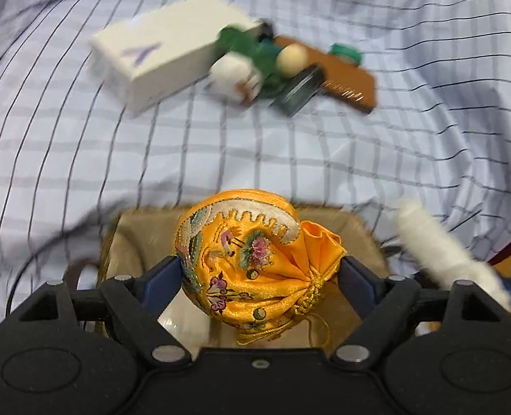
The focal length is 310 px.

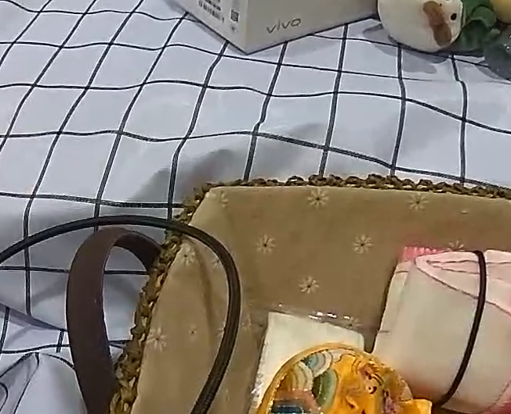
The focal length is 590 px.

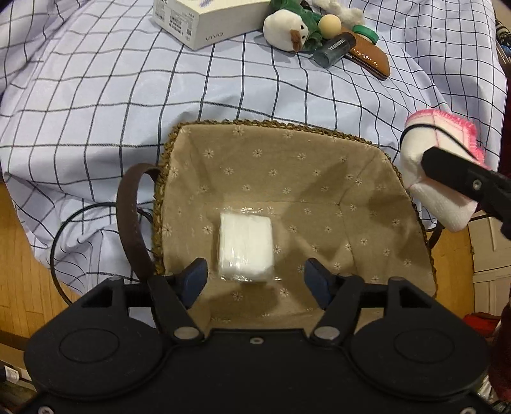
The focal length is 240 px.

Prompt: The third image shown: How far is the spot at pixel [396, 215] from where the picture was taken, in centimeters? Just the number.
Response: 22.4

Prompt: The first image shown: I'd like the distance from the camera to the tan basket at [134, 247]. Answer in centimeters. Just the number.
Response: 24.5

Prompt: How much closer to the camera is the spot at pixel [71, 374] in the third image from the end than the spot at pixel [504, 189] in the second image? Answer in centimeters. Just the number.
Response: 22.1

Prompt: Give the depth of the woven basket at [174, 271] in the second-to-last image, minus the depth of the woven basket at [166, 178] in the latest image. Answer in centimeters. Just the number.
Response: 6.9

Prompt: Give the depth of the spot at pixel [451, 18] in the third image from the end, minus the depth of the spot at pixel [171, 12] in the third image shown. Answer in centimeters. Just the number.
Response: 17.0

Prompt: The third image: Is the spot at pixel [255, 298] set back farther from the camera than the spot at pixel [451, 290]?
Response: No.

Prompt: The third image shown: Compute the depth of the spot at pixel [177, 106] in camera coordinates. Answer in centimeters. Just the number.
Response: 18.2

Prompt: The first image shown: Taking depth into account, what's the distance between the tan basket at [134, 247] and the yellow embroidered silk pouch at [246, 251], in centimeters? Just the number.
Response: 15.2

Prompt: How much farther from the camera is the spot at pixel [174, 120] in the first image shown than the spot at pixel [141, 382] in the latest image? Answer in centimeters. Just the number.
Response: 25.0

